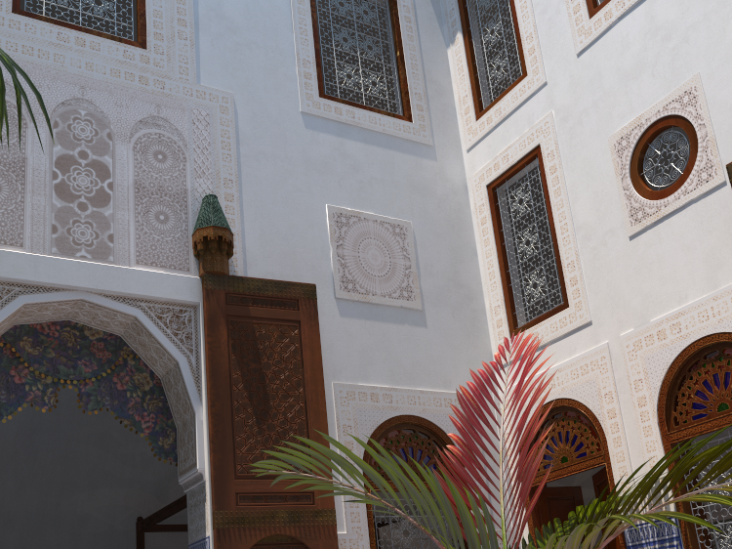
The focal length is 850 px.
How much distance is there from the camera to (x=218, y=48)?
188 inches

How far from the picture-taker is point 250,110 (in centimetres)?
472

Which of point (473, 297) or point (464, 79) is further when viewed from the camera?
point (464, 79)

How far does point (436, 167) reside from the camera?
530 centimetres

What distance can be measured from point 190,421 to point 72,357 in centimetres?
62

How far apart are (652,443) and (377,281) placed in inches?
65.7

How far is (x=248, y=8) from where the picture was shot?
501 centimetres

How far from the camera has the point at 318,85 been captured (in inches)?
199

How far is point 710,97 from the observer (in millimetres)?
3917

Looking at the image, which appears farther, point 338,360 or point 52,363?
point 338,360

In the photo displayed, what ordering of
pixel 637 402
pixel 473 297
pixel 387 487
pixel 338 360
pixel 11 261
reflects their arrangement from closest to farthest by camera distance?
pixel 387 487
pixel 11 261
pixel 637 402
pixel 338 360
pixel 473 297

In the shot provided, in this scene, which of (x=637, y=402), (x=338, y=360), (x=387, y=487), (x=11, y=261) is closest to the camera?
(x=387, y=487)

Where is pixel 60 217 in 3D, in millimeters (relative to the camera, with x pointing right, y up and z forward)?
(-1370, 250, 3883)

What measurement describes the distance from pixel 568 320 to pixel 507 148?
1.18 m

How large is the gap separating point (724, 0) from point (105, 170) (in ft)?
9.45

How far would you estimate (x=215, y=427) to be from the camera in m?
3.76

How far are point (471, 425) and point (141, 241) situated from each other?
1755mm

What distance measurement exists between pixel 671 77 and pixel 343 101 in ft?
6.01

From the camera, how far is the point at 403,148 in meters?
5.21

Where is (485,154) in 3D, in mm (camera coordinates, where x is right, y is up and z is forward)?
(716, 704, 5268)

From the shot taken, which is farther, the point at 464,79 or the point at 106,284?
the point at 464,79

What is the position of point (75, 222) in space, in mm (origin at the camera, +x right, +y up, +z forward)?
(-1310, 230, 3909)

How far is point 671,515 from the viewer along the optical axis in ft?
8.22
